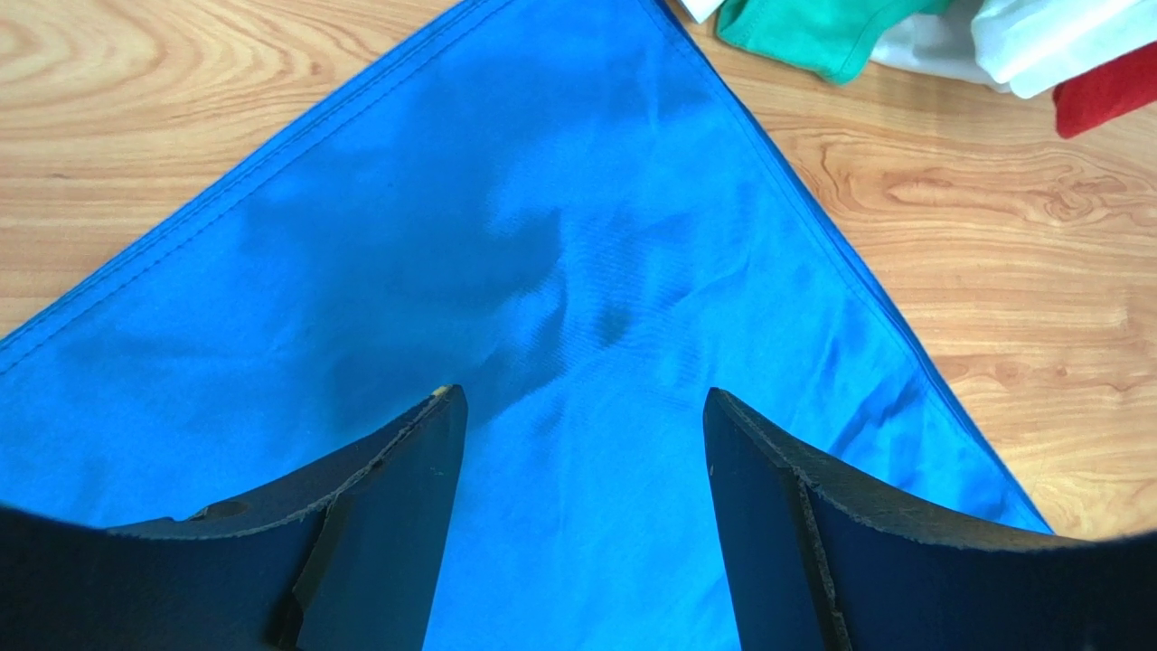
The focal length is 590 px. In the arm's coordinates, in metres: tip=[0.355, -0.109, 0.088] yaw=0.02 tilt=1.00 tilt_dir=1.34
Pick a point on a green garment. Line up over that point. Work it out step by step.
Green garment: pixel (817, 34)
Where the gripper would land: (511, 394)
Error right in the image ~ 0.132 m
Error up in the image ~ 0.161 m
Image right, in the arm's axes = (cos(yaw), sin(yaw)) = (cos(0.02), sin(0.02)) = (1.000, 0.020)
Image up, in the arm's axes = (-sin(yaw), cos(yaw)) = (-0.020, 1.000)
Move = error right * image right + error up * image up = 0.132 * (1.000, 0.020) + 0.161 * (-0.020, 1.000) = (0.129, 0.164) m
New position = tip + move = (0.355, -0.109) + (0.129, 0.164) = (0.484, 0.055) m
Distance to move = sqrt(0.129**2 + 0.164**2) = 0.209 m
Lined up already (within 0.02 m)? 0.209 >= 0.02, so no
